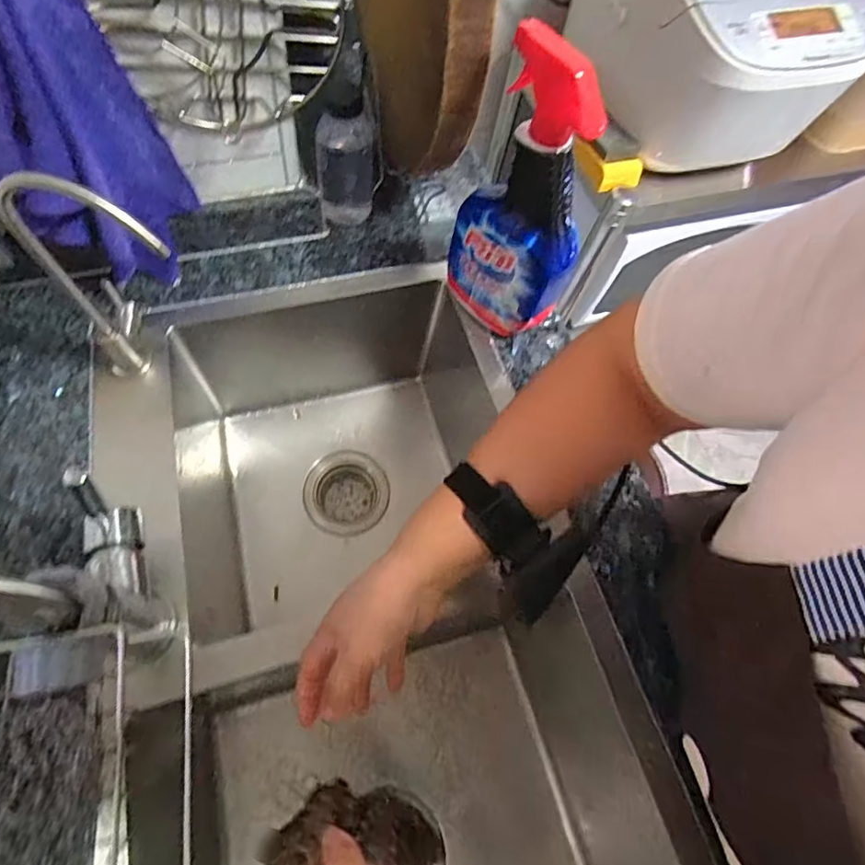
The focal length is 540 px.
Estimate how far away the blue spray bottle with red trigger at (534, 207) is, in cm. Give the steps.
Opposite edges: (578, 50), (487, 329)
Actual size ≈ 26.7 cm
Size in pixels = sqrt((578 - 487)^2 + (329 - 50)^2) = 293 px
Depth = focal length * actual size / size in pixels = 540 * 26.7 / 293 = 49.2 cm
